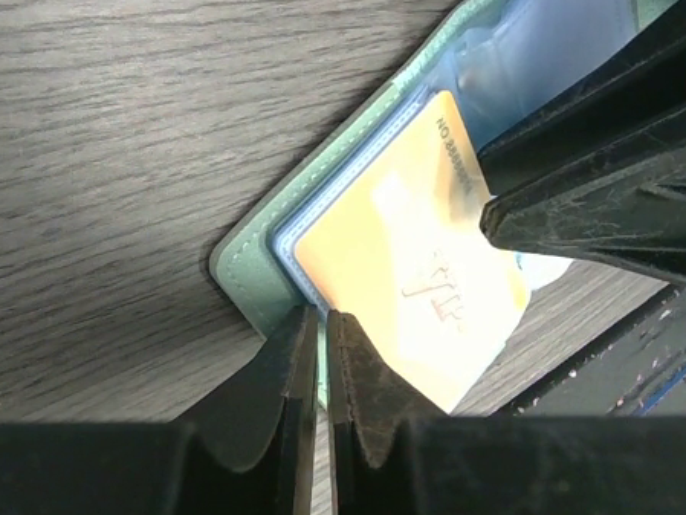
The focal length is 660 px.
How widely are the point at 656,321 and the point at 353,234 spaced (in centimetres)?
23.9

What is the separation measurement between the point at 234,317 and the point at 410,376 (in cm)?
5.8

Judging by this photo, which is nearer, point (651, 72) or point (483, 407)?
point (651, 72)

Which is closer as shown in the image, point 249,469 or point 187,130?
point 249,469

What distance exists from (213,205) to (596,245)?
0.092m

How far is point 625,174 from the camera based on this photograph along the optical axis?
0.464 ft

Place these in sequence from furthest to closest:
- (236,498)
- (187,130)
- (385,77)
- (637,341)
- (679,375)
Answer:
1. (679,375)
2. (637,341)
3. (385,77)
4. (187,130)
5. (236,498)

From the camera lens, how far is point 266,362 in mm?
107

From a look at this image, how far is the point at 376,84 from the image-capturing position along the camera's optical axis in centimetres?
14.9

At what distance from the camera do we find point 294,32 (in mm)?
130

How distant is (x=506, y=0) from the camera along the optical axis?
0.166 meters

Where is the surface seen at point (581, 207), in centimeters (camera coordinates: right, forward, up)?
(5.4, 15.0, 1.1)

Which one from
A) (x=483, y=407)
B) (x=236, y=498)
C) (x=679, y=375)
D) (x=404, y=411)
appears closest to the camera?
(x=236, y=498)

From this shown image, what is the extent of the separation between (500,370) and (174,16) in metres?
0.168

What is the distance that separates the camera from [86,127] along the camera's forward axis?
0.108 m

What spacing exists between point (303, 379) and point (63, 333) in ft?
0.143

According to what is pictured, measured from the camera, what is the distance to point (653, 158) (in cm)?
13.8

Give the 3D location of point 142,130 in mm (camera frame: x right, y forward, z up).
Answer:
(-35, 114, 22)

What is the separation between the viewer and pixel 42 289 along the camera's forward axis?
111 millimetres

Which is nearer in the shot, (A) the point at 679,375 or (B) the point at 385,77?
(B) the point at 385,77

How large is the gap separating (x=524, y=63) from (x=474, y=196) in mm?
38

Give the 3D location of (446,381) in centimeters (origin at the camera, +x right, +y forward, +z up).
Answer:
(3.0, 19.1, -3.5)

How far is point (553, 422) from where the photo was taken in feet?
0.115
